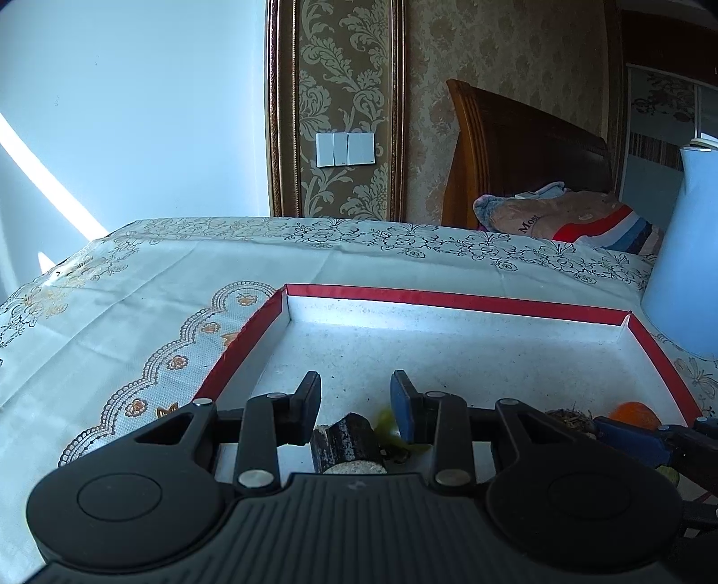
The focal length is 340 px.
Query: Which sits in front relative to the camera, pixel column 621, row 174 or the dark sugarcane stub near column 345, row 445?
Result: The dark sugarcane stub near column 345, row 445.
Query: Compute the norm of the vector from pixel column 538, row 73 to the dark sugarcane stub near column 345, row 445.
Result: 1.797 m.
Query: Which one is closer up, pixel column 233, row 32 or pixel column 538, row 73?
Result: Pixel column 233, row 32.
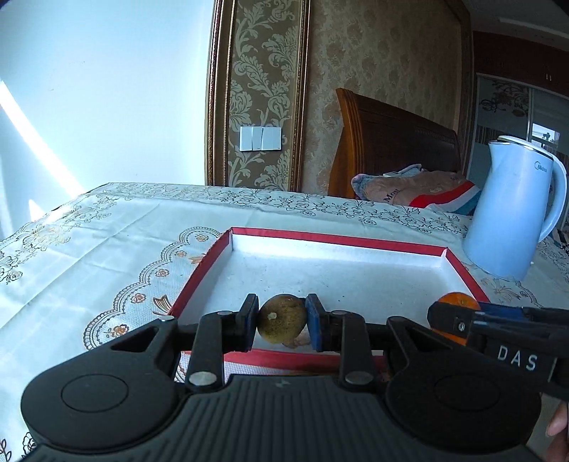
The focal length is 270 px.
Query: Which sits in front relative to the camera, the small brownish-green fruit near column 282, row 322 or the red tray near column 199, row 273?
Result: The small brownish-green fruit.
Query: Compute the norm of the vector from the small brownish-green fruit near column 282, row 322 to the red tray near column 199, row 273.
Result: 0.156 m.
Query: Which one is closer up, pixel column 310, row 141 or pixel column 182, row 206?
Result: Pixel column 182, row 206.
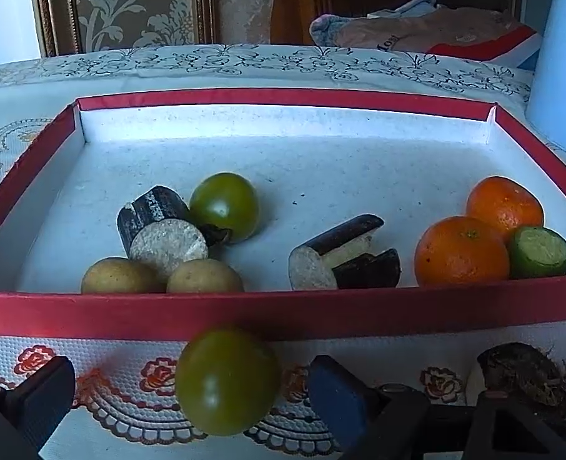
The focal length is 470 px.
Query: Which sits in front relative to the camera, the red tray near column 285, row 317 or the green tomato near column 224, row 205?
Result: The red tray.
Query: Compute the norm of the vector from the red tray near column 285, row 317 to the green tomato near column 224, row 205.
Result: 0.068 m.
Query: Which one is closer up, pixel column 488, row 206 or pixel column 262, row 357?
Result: Pixel column 262, row 357.
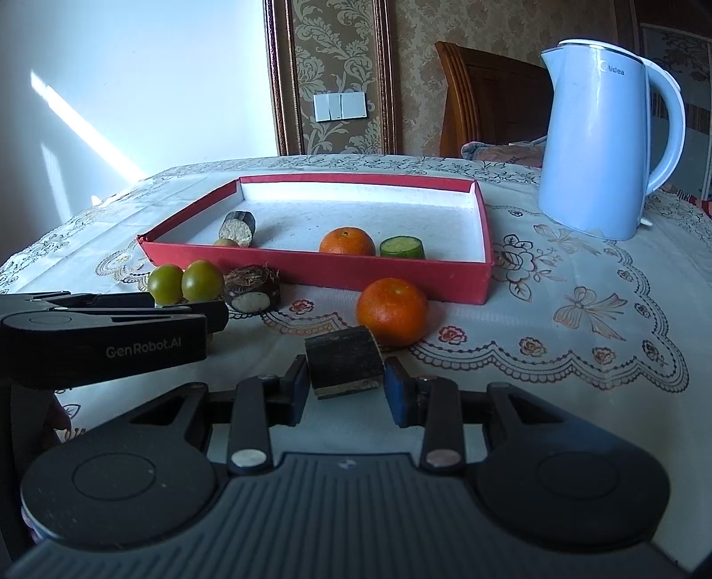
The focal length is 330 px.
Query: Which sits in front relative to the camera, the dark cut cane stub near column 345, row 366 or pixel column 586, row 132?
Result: The dark cut cane stub near column 345, row 366.
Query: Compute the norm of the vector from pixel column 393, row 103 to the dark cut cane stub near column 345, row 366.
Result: 1.102 m.
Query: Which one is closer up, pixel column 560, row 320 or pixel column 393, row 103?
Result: Pixel column 560, row 320.
